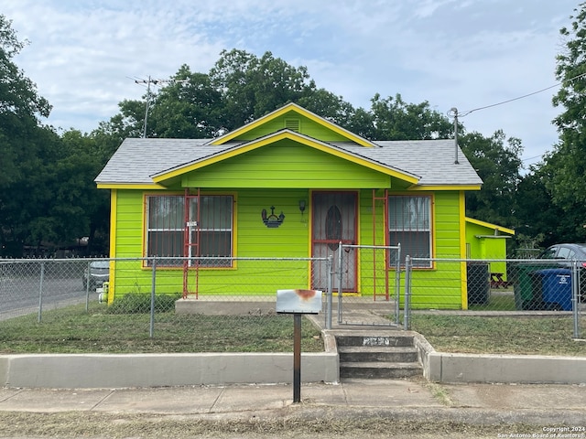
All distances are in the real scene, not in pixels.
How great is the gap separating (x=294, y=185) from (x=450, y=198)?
3.51 metres

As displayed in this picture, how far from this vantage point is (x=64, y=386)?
6.09 m

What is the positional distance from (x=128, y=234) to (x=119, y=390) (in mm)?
5552

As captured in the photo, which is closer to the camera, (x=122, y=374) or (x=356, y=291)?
(x=122, y=374)

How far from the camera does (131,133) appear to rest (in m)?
40.5

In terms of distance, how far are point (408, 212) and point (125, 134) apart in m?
33.7

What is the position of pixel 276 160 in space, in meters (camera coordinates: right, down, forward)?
(-0.32, -1.19, 10.23)

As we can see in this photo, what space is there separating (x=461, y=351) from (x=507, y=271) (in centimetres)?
1146

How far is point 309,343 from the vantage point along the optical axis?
6.80 meters

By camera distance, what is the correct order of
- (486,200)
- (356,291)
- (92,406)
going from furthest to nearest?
(486,200)
(356,291)
(92,406)

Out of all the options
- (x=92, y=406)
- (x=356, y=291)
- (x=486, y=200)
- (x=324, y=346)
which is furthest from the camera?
(x=486, y=200)

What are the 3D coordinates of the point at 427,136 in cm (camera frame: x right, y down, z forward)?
(1044, -645, 3962)

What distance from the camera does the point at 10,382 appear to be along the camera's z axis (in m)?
6.10

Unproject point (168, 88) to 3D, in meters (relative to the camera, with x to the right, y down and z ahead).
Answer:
(-9.96, -10.55, 40.88)

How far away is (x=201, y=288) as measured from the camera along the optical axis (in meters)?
10.8

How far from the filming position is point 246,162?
33.4ft

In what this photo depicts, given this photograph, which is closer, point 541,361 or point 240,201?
point 541,361

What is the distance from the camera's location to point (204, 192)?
11.1 metres

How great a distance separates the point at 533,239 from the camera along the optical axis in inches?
1190

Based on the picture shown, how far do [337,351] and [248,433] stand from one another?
206 cm

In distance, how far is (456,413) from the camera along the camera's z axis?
4914mm

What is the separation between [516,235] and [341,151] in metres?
22.7

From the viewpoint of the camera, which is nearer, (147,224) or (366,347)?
(366,347)
